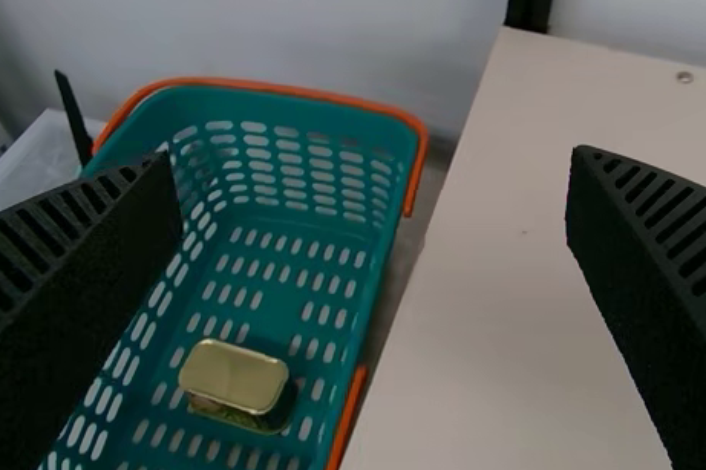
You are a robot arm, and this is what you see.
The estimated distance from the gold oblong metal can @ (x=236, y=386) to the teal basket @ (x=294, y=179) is 21.8 cm.
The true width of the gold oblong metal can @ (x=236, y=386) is 6.4 cm.
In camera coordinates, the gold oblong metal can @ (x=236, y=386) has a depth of 51.0 cm.
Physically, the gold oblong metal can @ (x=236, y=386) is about 10.0 cm in length.
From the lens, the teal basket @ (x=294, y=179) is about 64.2 cm away.
